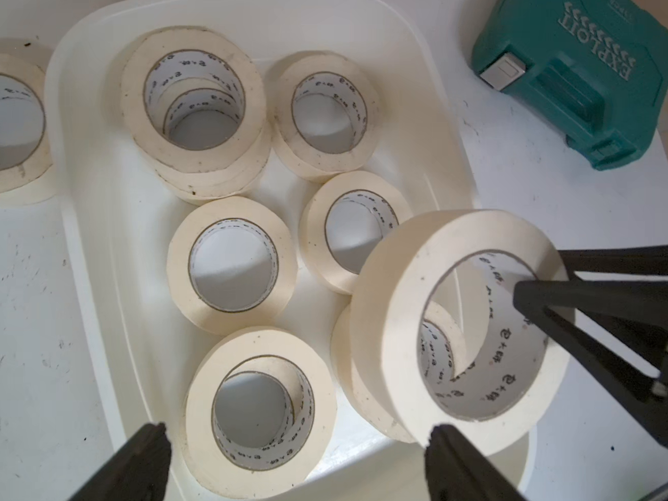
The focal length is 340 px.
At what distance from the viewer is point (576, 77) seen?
1.450 feet

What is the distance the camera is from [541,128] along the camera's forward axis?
47.7 cm

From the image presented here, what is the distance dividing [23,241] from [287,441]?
28.5cm

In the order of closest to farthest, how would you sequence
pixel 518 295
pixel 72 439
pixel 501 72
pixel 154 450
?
pixel 154 450
pixel 518 295
pixel 72 439
pixel 501 72

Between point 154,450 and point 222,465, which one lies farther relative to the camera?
point 222,465

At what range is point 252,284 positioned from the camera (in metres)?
0.336

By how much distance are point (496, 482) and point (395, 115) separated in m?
0.349

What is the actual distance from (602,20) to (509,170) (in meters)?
0.207

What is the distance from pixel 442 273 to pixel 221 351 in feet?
0.567

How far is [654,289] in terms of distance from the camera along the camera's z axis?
148 mm

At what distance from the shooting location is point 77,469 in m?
0.274

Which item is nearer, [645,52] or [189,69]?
[189,69]

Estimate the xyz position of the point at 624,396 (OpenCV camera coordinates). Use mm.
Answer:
(124, 59, 161)

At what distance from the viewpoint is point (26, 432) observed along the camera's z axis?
0.265 metres

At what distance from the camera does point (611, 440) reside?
45.9 cm

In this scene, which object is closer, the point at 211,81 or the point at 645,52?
the point at 211,81

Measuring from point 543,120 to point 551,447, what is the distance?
0.380 meters

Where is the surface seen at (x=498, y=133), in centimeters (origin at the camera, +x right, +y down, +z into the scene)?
(20.4, -13.8, 45.3)

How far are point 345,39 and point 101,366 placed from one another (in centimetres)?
35.2

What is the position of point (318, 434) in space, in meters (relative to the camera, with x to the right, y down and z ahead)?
(-0.014, 0.136, 0.272)

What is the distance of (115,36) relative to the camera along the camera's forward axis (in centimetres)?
25.2

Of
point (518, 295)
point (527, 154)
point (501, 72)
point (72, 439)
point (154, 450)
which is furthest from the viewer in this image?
point (527, 154)

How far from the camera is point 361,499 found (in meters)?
0.341
